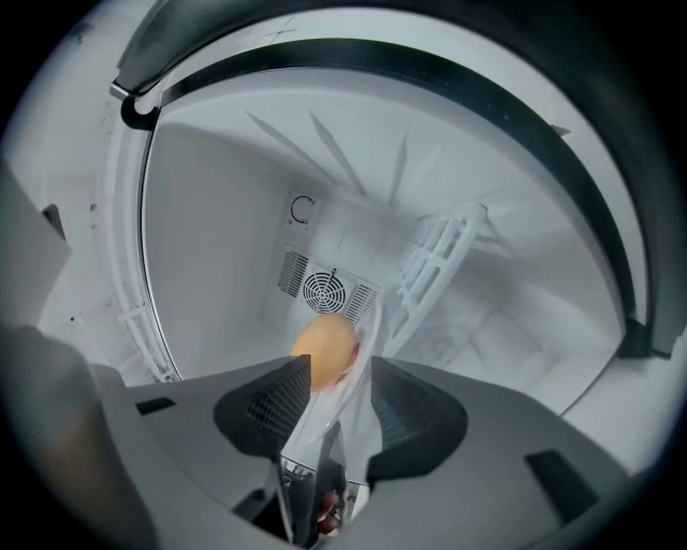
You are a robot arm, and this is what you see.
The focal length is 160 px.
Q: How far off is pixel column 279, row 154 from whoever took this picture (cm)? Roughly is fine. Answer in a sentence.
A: Pixel column 279, row 154 has a depth from the camera of 13 centimetres.
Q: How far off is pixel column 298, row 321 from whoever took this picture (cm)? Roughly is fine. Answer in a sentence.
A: Pixel column 298, row 321 has a depth from the camera of 33 centimetres.
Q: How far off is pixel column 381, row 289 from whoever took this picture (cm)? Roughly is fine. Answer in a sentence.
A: Pixel column 381, row 289 has a depth from the camera of 27 centimetres.
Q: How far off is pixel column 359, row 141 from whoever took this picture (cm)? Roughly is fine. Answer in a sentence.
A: Pixel column 359, row 141 has a depth from the camera of 6 centimetres.
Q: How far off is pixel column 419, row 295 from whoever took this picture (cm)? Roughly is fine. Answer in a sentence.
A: Pixel column 419, row 295 has a depth from the camera of 10 centimetres.
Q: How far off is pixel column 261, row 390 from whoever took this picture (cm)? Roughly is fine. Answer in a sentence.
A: Pixel column 261, row 390 has a depth from the camera of 6 centimetres.
